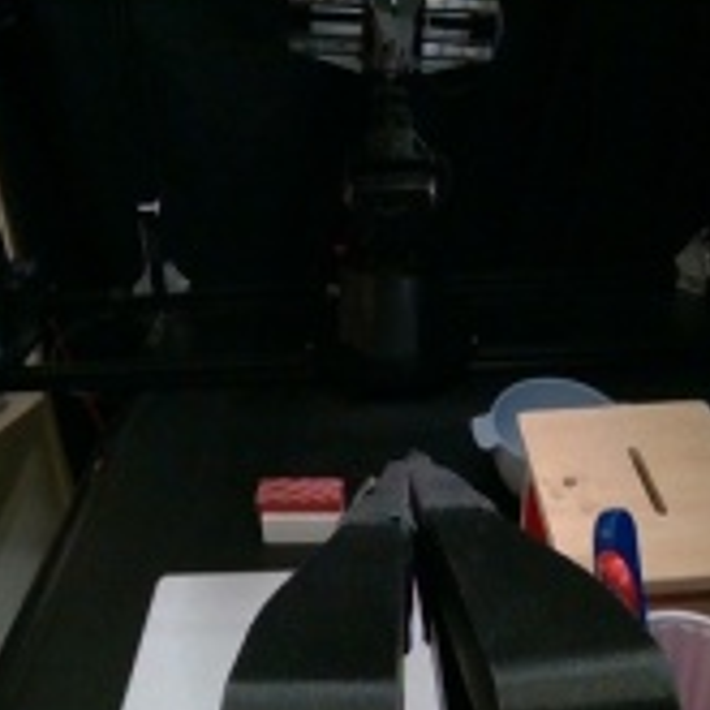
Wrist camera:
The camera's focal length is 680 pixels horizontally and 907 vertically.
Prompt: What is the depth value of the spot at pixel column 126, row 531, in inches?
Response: 23.0 inches

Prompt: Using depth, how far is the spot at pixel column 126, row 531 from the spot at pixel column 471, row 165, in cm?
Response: 56.4 centimeters

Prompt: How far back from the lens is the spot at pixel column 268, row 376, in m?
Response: 0.753 meters

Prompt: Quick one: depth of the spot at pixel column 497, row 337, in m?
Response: 0.809 meters

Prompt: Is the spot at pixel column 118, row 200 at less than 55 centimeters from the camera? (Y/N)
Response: N

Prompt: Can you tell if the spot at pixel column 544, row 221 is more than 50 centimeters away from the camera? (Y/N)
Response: Y

